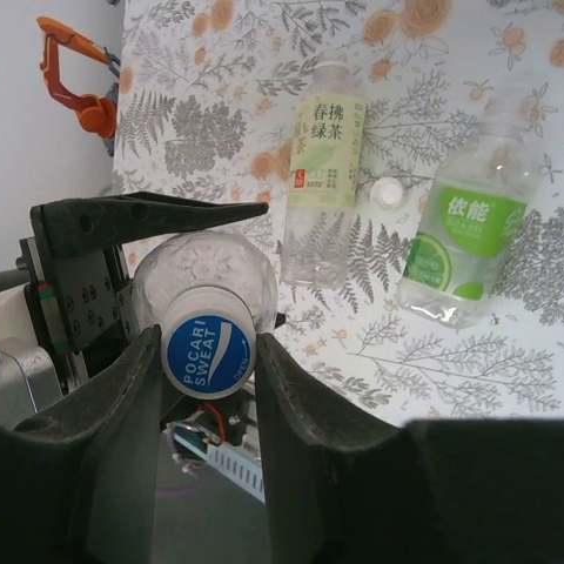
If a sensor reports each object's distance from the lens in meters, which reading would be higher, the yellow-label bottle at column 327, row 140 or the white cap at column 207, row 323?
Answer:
The yellow-label bottle.
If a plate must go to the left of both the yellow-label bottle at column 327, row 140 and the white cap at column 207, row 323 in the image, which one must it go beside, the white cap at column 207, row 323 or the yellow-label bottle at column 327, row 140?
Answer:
The white cap.
